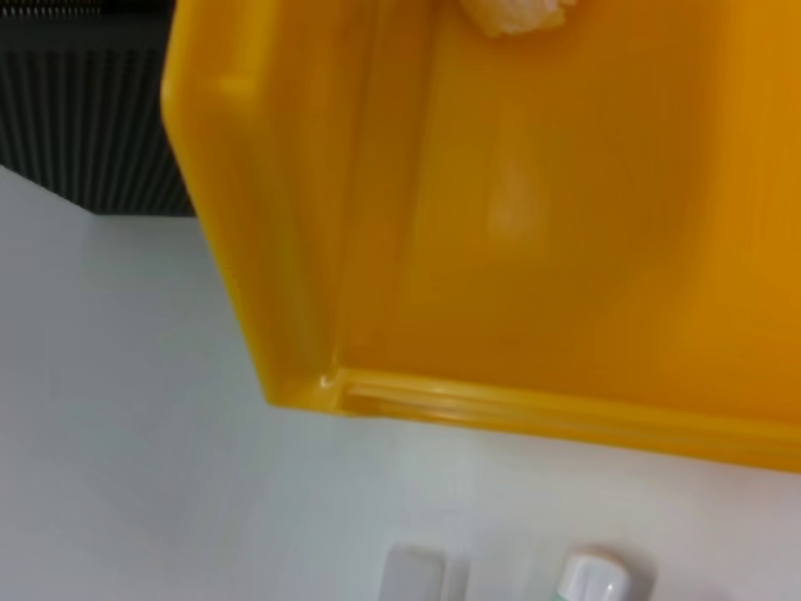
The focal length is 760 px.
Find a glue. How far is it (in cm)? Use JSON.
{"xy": [413, 579], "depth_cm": 19.2}
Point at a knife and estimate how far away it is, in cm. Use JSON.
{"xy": [595, 581], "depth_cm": 18.1}
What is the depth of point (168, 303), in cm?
21.2
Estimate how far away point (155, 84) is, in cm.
12.7
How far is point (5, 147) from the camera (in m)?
0.163
